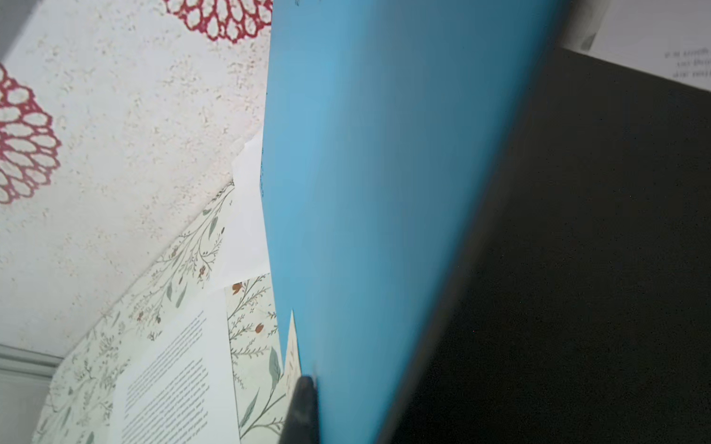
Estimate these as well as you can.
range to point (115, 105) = 37.5 cm.
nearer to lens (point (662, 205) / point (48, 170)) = Point (662, 205).
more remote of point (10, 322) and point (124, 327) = Point (10, 322).
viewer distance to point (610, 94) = 17.8 cm.
